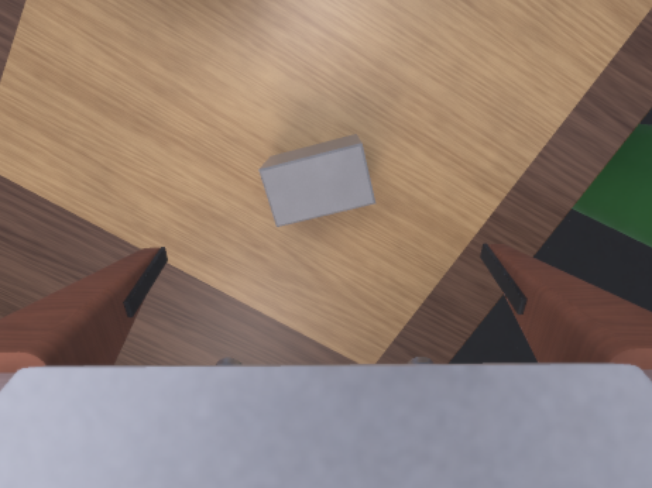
Between the block located at [318, 181] and the point at [483, 333], what's the distance? Reply in plain English.
Answer:
It's about 131.9 cm.
Judging by depth only, is the point at [17, 136] nearer to the viewer than the block located at [318, 181]?
Answer:
No.
How far away does the point at [6, 202] sit from the point where this was shot? Reply in plain English.
Answer:
It's roughly 24.9 cm from the lens.
